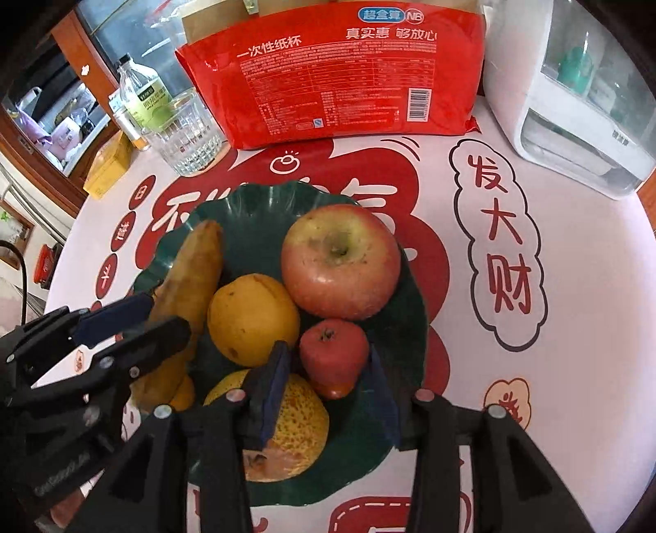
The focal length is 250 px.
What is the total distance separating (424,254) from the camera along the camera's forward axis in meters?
0.179

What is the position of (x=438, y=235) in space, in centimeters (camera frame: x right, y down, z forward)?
(8.7, -3.7, 18.2)

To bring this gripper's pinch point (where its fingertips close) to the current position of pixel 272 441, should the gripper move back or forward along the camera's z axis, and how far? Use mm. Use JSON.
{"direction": "back", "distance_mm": 34}

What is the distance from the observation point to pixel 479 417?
0.067 metres

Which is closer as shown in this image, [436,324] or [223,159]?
[436,324]

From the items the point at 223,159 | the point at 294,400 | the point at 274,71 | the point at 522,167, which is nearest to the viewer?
the point at 294,400

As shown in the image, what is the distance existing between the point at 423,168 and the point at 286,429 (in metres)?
0.234

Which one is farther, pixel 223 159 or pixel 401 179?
pixel 223 159

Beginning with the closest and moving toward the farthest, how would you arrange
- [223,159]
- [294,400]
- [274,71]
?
[294,400], [274,71], [223,159]

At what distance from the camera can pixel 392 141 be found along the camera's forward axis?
0.227 m

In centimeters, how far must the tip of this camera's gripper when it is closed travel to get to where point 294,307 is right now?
3.1

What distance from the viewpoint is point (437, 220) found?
0.187 m

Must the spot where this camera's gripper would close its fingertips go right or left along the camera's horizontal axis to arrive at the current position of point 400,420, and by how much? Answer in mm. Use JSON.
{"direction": "right", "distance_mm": 22}

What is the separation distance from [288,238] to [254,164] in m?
0.168

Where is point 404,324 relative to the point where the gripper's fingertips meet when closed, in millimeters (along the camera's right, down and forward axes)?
(43, -12, 12)

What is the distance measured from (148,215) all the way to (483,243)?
37.4 cm

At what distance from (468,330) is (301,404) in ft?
0.399

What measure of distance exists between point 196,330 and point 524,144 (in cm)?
34.4

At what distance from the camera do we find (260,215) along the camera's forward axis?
7.57 inches

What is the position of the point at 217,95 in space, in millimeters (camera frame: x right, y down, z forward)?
(-107, -180, 174)

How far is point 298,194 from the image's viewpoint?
0.185 meters

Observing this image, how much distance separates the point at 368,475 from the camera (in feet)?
0.425

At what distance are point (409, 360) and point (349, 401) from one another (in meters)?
0.044

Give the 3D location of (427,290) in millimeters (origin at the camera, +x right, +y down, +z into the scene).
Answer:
(70, 6, 169)

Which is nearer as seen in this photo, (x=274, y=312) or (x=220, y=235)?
(x=274, y=312)

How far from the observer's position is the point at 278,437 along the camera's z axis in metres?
0.096

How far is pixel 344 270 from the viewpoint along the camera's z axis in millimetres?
117
